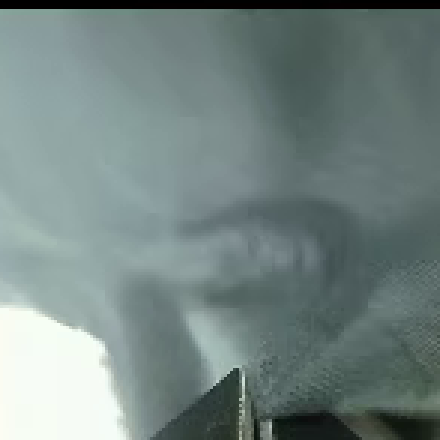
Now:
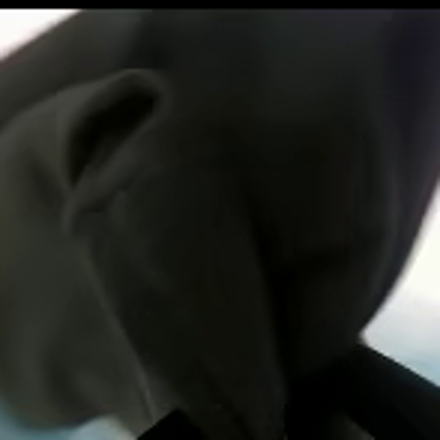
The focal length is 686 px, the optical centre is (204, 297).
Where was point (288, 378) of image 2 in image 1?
on the gripper
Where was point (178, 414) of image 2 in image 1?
on the gripper
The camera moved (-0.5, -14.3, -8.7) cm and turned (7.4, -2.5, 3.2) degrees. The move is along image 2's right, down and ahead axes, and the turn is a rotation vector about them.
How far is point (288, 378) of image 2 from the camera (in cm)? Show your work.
In image 1: it moves with the camera, so can't triangulate
Depth by eye ≈ 15.1 cm
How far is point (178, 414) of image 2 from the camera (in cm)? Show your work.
In image 1: it moves with the camera, so can't triangulate
Depth by eye ≈ 13.2 cm
